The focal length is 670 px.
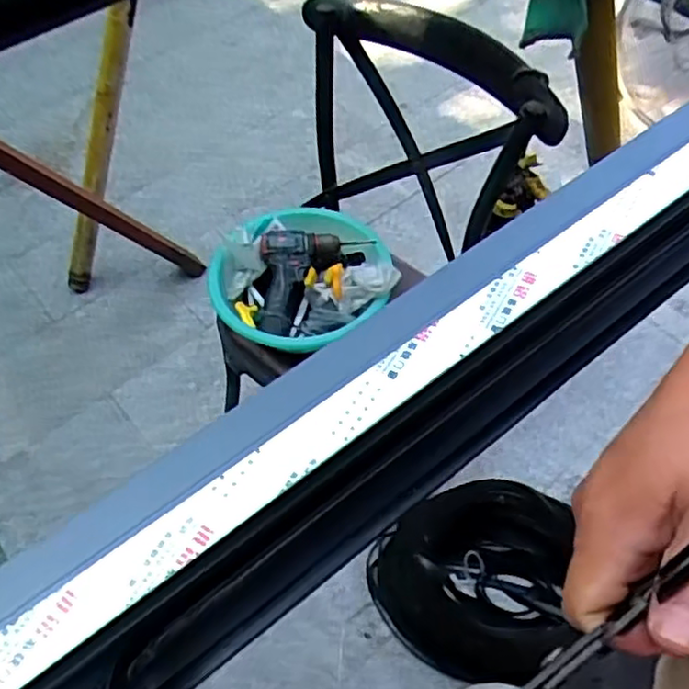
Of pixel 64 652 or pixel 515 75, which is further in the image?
pixel 515 75

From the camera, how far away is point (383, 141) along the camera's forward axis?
2239 millimetres

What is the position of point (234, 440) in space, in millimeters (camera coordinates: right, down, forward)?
(-51, 45, 316)

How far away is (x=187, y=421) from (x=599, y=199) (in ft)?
4.57

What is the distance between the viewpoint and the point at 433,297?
35.8 cm

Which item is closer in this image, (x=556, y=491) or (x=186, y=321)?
(x=556, y=491)

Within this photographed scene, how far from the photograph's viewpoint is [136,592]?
28.0 cm

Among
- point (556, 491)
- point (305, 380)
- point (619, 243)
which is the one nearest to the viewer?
point (305, 380)

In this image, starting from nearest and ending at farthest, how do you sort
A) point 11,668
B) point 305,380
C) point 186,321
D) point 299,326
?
point 11,668 → point 305,380 → point 299,326 → point 186,321

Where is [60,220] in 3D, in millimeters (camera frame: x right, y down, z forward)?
(-905, -393, 2145)

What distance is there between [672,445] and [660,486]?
18mm

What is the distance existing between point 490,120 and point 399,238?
73.5 centimetres

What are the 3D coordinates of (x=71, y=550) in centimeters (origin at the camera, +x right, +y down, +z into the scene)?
(-11.9, 9.0, 29.2)

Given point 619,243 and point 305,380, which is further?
point 619,243

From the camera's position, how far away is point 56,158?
8.031 feet

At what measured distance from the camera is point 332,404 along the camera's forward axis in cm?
32.5

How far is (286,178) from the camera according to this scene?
2154 mm

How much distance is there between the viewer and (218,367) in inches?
69.81

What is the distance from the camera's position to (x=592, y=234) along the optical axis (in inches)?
14.91

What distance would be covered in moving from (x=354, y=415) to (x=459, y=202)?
1.86 meters

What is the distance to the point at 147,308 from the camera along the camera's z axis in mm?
1875

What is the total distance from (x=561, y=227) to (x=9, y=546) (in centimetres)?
148.4

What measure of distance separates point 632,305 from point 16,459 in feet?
5.13
